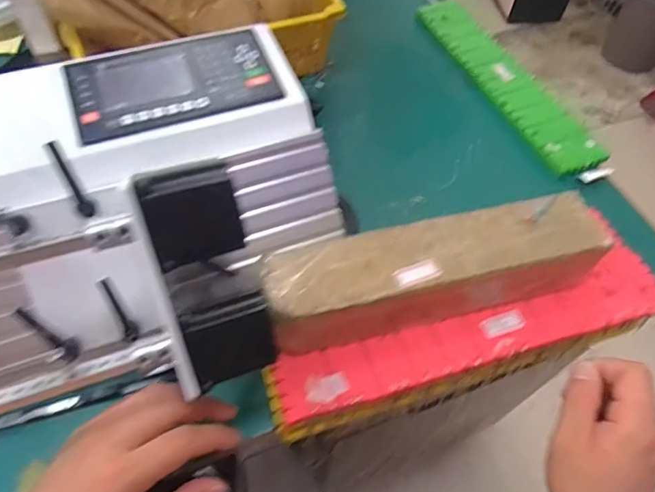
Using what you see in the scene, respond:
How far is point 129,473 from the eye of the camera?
298 millimetres

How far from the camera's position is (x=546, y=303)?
42.6 centimetres

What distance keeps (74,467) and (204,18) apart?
46.5cm

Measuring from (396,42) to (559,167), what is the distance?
0.30 meters

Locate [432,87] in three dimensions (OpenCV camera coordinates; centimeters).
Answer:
(14.0, -21.0, 65.5)

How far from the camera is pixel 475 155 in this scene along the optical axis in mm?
581

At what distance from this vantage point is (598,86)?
72.97 inches

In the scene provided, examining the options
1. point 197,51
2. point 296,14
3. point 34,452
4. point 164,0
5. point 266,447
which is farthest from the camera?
point 266,447

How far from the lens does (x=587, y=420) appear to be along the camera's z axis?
354 millimetres

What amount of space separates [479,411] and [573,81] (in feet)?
4.60

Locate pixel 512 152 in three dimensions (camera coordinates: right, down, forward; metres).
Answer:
(0.219, -0.110, 0.581)

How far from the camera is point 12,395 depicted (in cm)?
29.6

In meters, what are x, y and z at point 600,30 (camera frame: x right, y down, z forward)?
(1.093, -0.860, 1.964)

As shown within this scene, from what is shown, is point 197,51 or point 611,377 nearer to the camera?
point 611,377

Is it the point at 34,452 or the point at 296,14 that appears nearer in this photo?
the point at 34,452

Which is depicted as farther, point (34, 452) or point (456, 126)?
point (456, 126)

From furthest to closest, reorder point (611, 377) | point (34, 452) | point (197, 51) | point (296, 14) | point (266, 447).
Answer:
1. point (266, 447)
2. point (296, 14)
3. point (197, 51)
4. point (34, 452)
5. point (611, 377)

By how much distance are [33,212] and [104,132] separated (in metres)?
0.09

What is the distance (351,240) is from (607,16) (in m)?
2.11

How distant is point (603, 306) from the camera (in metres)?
0.42

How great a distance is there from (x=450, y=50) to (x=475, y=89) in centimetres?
8.6

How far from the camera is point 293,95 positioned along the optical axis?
430 millimetres

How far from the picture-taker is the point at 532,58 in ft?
6.19
